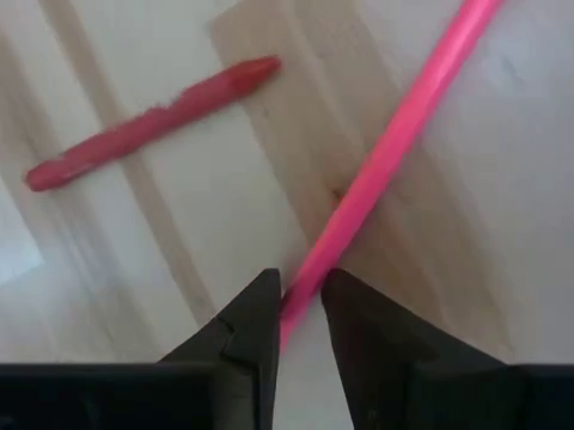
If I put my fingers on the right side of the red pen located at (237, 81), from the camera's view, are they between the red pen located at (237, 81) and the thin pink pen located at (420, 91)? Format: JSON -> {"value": "yes"}
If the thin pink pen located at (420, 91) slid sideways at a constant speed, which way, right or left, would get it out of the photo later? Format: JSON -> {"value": "left"}
